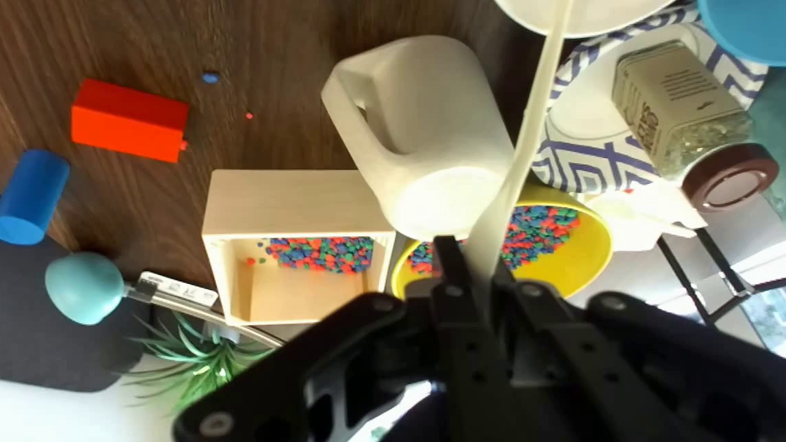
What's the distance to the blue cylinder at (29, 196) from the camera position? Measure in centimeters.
Approximately 33.2 centimeters
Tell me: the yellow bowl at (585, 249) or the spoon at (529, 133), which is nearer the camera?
The spoon
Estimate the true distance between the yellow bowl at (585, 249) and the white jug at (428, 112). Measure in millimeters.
Approximately 252 millimeters
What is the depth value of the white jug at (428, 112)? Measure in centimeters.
Approximately 26.8 centimeters
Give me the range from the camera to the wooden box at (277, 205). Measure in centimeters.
Approximately 36.7 centimeters
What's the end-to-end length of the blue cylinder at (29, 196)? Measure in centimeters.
Approximately 6.8 centimeters
